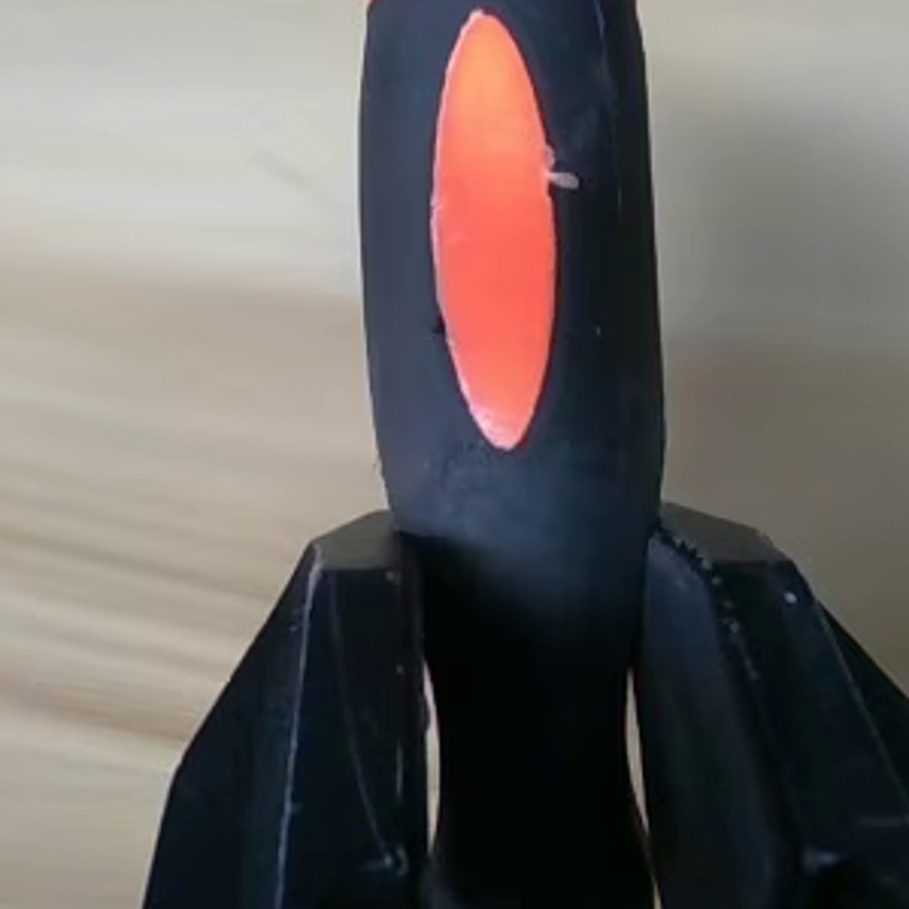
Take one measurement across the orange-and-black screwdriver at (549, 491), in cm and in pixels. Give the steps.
Physical size ~ 2.1 cm
Edge pixels: (393, 500), (659, 486)
Apparent size = sqrt((659 - 393)**2 + (500 - 486)**2) = 266 px
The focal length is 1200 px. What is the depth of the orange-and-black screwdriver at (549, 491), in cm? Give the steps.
Distance from the camera = focal length * physical size / apparent size = 1200 * 2.1 / 266 = 9.5 cm
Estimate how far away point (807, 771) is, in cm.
6.8
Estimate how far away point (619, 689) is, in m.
0.091
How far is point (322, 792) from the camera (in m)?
0.067
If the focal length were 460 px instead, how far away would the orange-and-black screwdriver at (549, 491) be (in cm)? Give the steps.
Distance from the camera = focal length * physical size / apparent size = 460 * 2.1 / 266 = 3.6 cm
